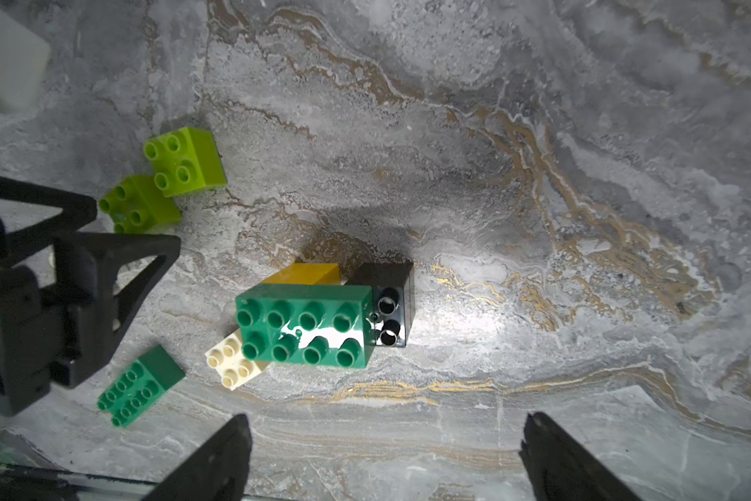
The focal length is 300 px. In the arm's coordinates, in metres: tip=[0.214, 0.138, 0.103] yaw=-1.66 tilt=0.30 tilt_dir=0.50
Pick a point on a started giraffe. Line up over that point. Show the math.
Started giraffe: pixel (304, 324)
Spot straight below the gripper: (418, 319)
Error right in the picture ≈ -0.048 m
Error up in the picture ≈ 0.015 m
Picture right, in the arm's axes = (cos(yaw), sin(yaw)) = (cos(-1.66), sin(-1.66)) = (-0.089, -0.996)
Picture up, in the arm's axes = (-sin(yaw), cos(yaw)) = (0.996, -0.089)
Move = error right · picture right + error up · picture up = -0.048 · (-0.089, -0.996) + 0.015 · (0.996, -0.089) = (0.019, 0.046) m
New position = tip + move = (0.214, 0.138) + (0.019, 0.046) = (0.233, 0.184) m
Length of the move = √(0.019² + 0.046²) = 0.050 m
Lined up already (within 0.02 m)? 0.050 ≥ 0.02, so no
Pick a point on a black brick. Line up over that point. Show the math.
Black brick: pixel (391, 311)
Spot straight below the gripper: (418, 319)
Error right in the picture ≈ -0.011 m
Error up in the picture ≈ 0.016 m
Picture right, in the arm's axes = (cos(yaw), sin(yaw)) = (cos(-1.66), sin(-1.66)) = (-0.089, -0.996)
Picture up, in the arm's axes = (-sin(yaw), cos(yaw)) = (0.996, -0.089)
Move = error right · picture right + error up · picture up = -0.011 · (-0.089, -0.996) + 0.016 · (0.996, -0.089) = (0.017, 0.010) m
New position = tip + move = (0.214, 0.138) + (0.017, 0.010) = (0.231, 0.148) m
Length of the move = √(0.017² + 0.010²) = 0.01972 m
Lined up already (within 0.02 m)? 0.01972 < 0.02, so yes
